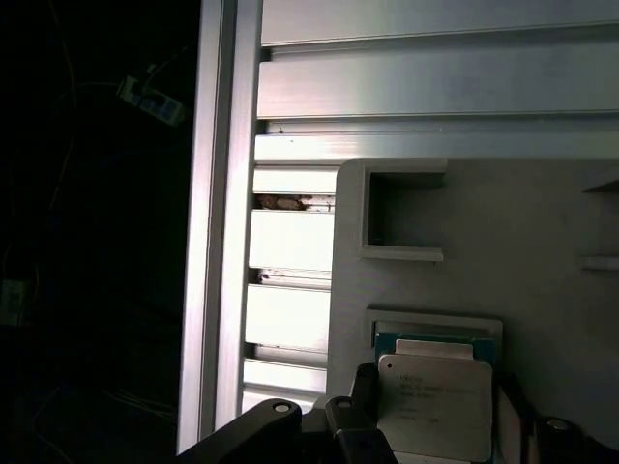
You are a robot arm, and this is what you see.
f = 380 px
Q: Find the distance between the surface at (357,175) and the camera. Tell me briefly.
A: The surface at (357,175) has a depth from the camera of 18.6cm.
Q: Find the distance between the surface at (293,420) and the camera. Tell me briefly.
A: The surface at (293,420) has a depth from the camera of 10.1cm.
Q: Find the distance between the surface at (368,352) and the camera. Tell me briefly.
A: The surface at (368,352) has a depth from the camera of 17.9cm.
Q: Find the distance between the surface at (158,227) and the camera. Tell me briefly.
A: The surface at (158,227) has a depth from the camera of 109.5cm.
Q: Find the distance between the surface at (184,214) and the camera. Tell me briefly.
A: The surface at (184,214) has a depth from the camera of 107.7cm.
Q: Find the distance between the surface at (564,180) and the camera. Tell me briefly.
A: The surface at (564,180) has a depth from the camera of 16.4cm.
